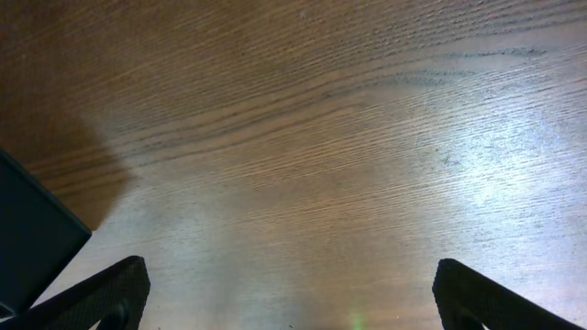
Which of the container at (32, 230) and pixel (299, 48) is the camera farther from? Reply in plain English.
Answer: Comparing pixel (299, 48) and the container at (32, 230), the more distant object is the container at (32, 230).
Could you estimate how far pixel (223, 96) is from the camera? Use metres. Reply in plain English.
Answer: Looking through the camera, pixel (223, 96) is about 0.191 m away.
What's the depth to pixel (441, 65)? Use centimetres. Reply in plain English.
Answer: The camera is separated from pixel (441, 65) by 16.7 cm.
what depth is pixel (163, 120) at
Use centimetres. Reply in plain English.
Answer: The camera sees pixel (163, 120) at a depth of 20.6 cm.
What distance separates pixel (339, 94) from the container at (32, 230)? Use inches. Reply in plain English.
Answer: Straight-line distance, pixel (339, 94) to the container at (32, 230): 10.5 in.
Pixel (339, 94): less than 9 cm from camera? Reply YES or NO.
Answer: NO
